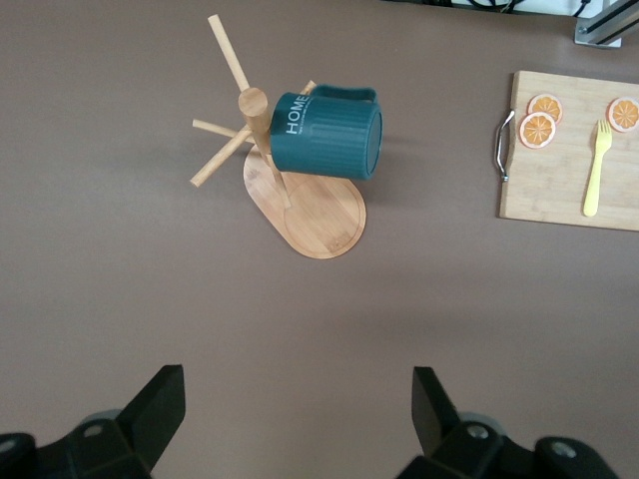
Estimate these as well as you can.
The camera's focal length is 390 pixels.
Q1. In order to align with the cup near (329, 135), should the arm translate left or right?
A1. Right

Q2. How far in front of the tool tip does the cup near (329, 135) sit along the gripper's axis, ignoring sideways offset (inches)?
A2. 7.6 inches

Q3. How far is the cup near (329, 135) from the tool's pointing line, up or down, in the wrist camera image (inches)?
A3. Up 5.6 inches

